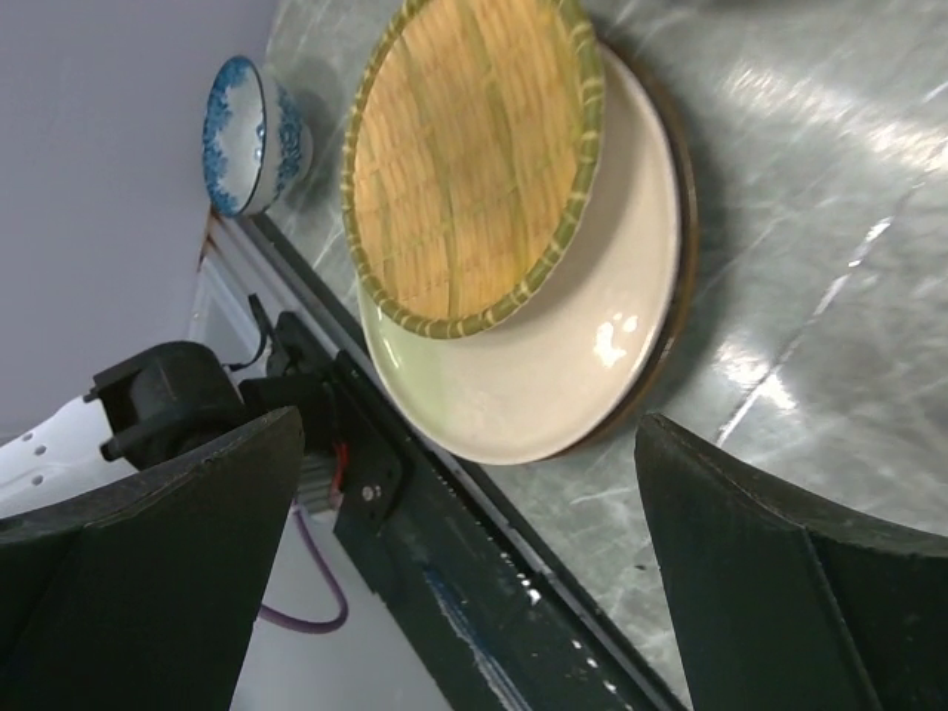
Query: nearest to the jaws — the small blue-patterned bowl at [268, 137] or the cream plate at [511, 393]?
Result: Pretty sure it's the cream plate.
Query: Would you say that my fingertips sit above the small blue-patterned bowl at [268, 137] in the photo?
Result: No.
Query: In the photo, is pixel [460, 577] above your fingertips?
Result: No.
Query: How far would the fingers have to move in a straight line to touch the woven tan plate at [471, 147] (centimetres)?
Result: 18.3 centimeters away.
